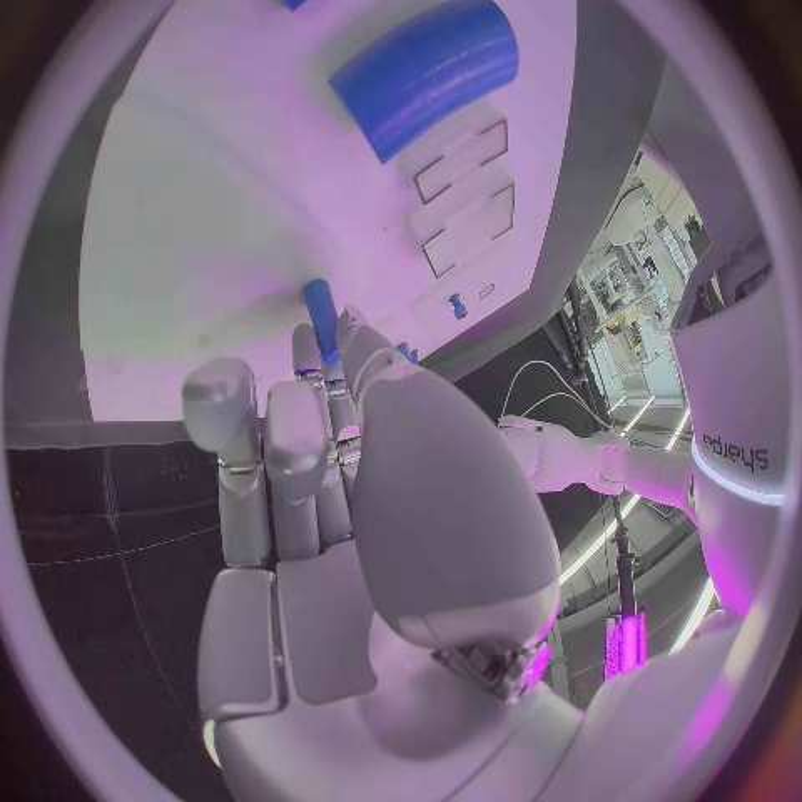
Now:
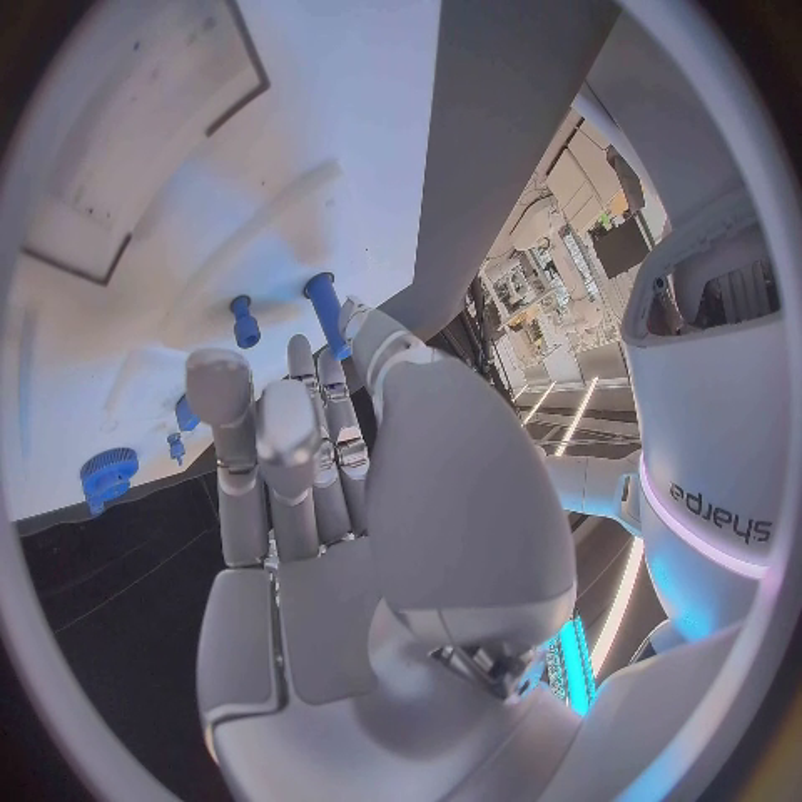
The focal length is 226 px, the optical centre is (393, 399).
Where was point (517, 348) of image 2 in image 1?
[615, 353]
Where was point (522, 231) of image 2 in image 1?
[617, 224]
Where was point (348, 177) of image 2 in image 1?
[511, 237]
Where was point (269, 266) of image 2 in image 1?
[470, 276]
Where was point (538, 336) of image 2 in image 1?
[638, 342]
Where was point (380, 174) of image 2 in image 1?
[523, 233]
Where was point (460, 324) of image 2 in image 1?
[558, 323]
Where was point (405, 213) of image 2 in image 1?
[531, 248]
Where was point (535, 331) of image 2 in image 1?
[634, 336]
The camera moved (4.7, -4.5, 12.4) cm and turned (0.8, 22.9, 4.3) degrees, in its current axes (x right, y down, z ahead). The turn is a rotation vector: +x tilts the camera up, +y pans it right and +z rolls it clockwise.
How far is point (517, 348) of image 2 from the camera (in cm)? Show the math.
In image 1: (615, 353)
Lens distortion: too large to triangulate
Depth ≈ 305.8 cm
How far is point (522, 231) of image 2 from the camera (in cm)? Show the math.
In image 1: (617, 224)
Lens distortion: too large to triangulate
Depth ≈ 197.9 cm
